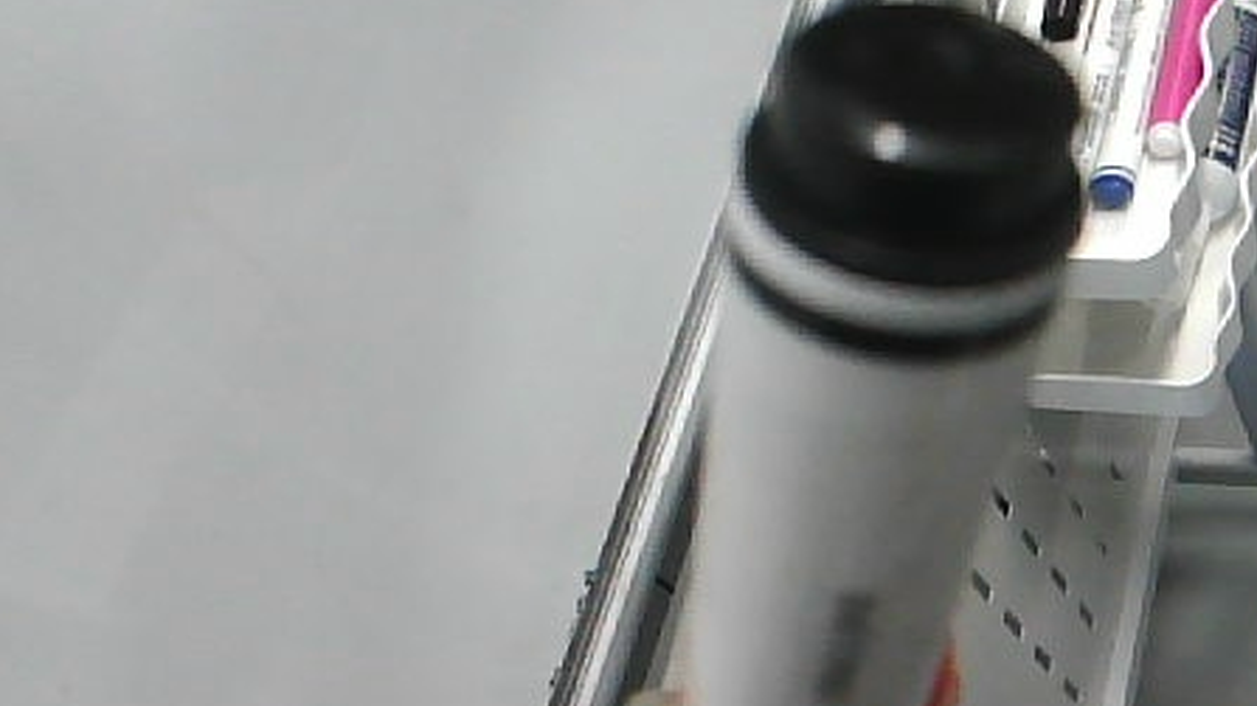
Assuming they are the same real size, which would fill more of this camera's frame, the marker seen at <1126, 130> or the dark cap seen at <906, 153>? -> the dark cap
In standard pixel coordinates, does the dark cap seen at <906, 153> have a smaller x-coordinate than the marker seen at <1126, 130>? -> yes
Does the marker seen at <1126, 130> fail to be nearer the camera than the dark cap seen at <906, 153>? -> yes
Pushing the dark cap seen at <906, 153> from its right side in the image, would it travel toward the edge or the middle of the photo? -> the middle
